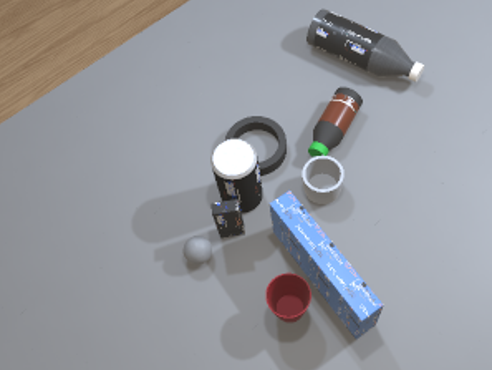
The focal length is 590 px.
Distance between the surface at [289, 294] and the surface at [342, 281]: 11.8 cm
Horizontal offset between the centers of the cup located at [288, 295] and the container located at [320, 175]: 19.9 cm
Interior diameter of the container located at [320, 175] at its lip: 5.3 cm
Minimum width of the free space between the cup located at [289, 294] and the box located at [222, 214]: 10.3 cm
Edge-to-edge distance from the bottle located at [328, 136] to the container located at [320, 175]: 1.0 cm
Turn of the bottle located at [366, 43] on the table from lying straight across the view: 35°
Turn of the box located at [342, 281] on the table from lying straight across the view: 56°
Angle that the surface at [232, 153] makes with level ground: 0°
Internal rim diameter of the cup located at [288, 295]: 5.7 cm
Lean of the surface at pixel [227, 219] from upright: 1°
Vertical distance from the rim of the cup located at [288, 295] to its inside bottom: 6.2 cm
